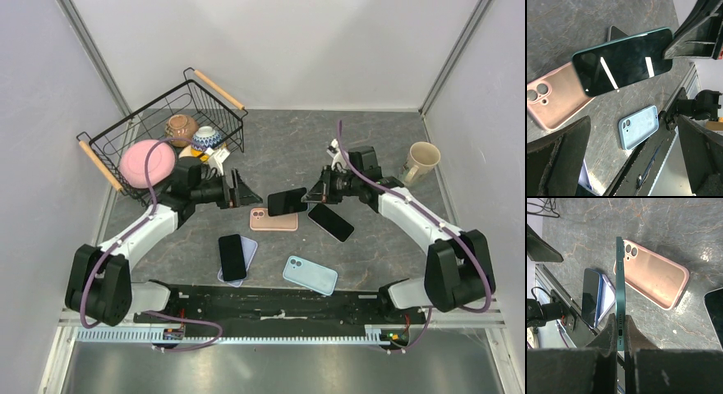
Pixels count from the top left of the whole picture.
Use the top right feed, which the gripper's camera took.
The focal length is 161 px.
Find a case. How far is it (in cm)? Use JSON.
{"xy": [555, 100], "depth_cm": 25.1}
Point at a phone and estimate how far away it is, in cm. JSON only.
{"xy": [623, 61], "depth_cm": 21.9}
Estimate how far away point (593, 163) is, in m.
0.304
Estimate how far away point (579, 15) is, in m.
0.291
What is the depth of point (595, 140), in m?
0.311
